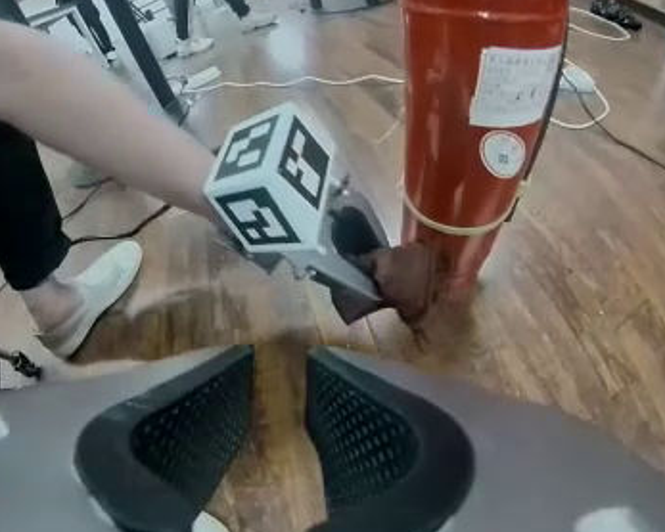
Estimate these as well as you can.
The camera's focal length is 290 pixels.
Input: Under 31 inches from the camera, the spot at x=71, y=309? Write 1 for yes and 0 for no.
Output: 1
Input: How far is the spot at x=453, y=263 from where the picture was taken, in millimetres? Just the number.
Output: 325
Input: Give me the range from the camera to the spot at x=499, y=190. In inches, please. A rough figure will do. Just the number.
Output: 9
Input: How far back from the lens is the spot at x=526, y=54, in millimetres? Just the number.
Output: 137
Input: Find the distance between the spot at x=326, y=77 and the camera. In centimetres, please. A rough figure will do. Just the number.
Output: 75
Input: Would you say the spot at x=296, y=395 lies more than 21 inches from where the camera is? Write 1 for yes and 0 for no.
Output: 0
